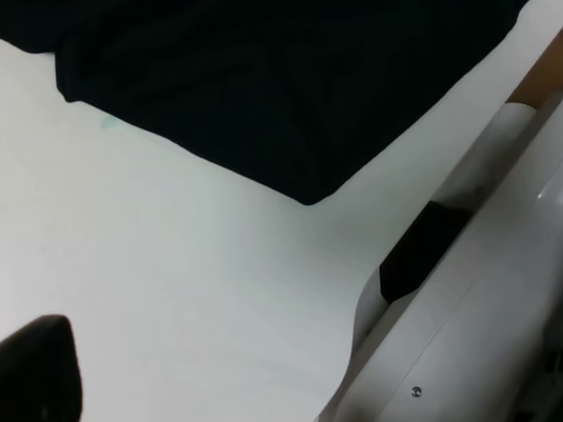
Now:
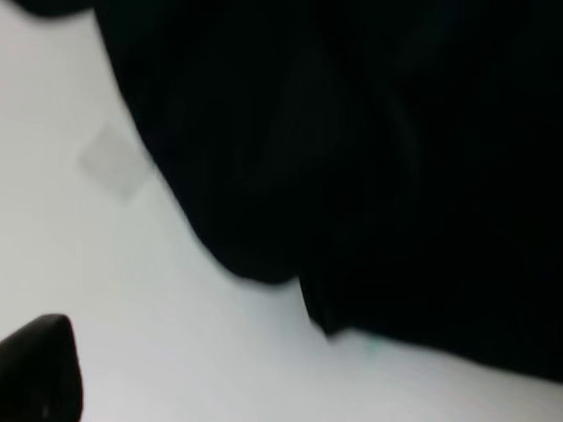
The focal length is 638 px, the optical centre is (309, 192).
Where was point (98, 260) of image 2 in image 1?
out of view
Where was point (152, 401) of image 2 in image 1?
out of view
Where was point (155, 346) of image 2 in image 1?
out of view
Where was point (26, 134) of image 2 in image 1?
out of view
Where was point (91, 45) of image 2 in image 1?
out of view
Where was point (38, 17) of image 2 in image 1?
out of view
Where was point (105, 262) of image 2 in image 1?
out of view
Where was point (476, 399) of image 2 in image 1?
[186, 184]
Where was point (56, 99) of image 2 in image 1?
out of view
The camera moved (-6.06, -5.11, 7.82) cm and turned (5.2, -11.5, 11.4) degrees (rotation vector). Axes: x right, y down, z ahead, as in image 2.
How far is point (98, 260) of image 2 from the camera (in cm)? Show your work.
Same point in image 1: out of view, so can't triangulate
Depth by eye: about 26.5 cm
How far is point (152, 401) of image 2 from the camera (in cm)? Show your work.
Same point in image 1: out of view, so can't triangulate
Depth by eye: about 25.6 cm
